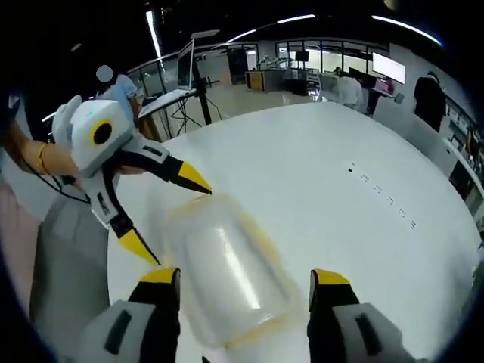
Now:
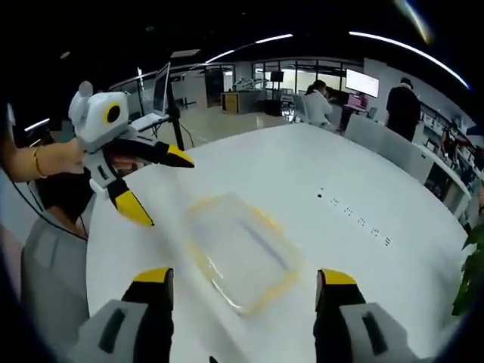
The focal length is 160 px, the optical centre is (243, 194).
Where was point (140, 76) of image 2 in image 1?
[159, 58]
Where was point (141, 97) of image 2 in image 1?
[162, 78]
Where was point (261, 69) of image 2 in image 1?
[285, 48]
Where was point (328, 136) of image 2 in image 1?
[355, 116]
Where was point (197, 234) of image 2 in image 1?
[227, 200]
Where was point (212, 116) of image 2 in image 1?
[237, 93]
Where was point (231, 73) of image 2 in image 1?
[254, 52]
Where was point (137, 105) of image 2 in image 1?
[158, 86]
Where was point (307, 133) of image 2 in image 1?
[333, 112]
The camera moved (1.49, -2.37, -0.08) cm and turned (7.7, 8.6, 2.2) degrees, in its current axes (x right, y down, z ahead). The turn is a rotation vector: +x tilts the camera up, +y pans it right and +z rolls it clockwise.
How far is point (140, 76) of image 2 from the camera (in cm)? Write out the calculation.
Same point in image 1: (159, 58)
Lens distortion: too large to triangulate
Depth: about 330.6 cm
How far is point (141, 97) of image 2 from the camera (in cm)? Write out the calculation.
Same point in image 1: (162, 78)
Lens distortion: too large to triangulate
Depth: about 377.1 cm
